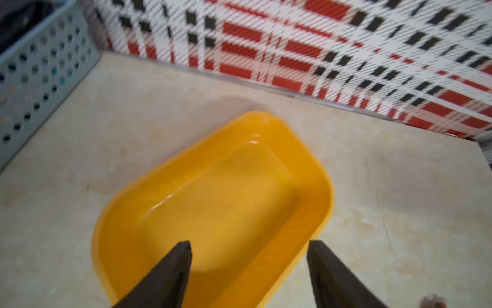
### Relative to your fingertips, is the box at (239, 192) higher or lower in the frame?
higher

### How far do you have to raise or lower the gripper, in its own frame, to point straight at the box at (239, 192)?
down by 7.7 cm

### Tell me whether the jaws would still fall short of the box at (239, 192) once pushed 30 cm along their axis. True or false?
false

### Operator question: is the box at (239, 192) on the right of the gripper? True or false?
false

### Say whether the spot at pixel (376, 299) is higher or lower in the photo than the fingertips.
lower

